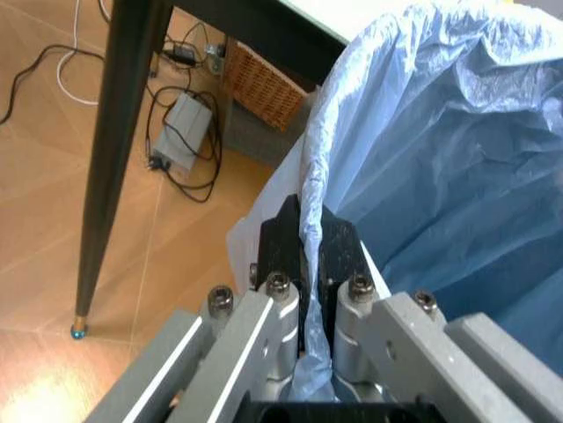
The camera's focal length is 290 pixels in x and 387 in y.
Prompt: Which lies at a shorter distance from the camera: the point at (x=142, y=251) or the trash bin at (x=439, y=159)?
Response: Between the point at (x=142, y=251) and the trash bin at (x=439, y=159), the one that comes first in depth is the trash bin at (x=439, y=159).

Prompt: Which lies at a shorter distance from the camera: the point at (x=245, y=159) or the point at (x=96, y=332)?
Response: Between the point at (x=245, y=159) and the point at (x=96, y=332), the one that comes first in depth is the point at (x=96, y=332).

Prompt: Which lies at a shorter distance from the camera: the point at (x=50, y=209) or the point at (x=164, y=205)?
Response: Between the point at (x=50, y=209) and the point at (x=164, y=205), the one that comes first in depth is the point at (x=50, y=209).

